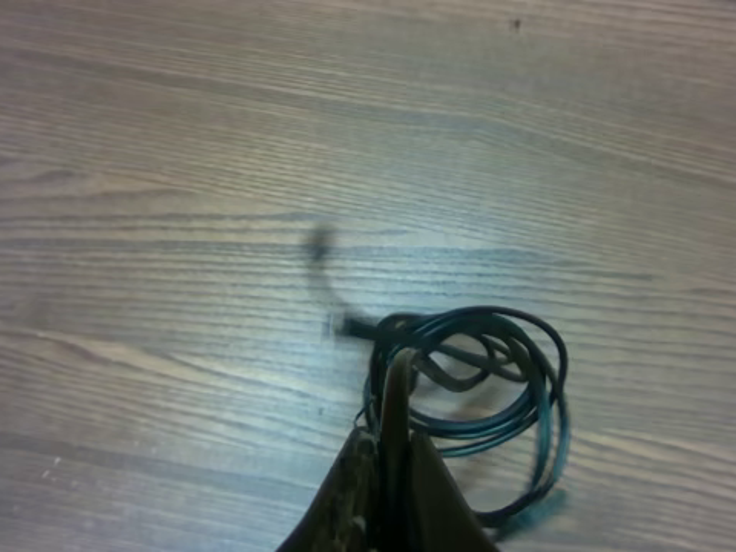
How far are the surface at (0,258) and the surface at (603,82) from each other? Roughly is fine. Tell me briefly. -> Roughly 485 millimetres in a straight line.
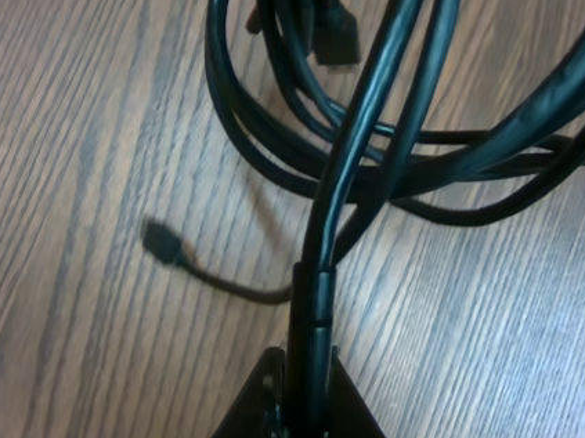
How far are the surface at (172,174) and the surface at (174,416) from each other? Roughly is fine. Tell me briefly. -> Roughly 115 millimetres in a straight line.
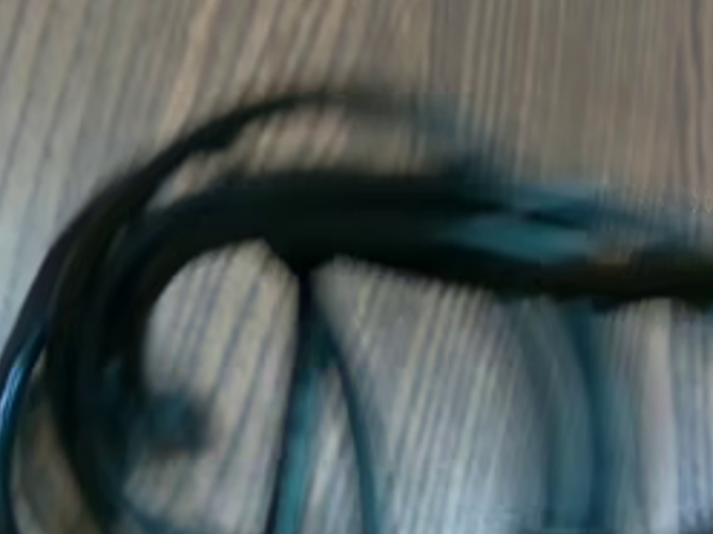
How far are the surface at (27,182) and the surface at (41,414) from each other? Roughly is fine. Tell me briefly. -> Roughly 65 millimetres in a straight line.
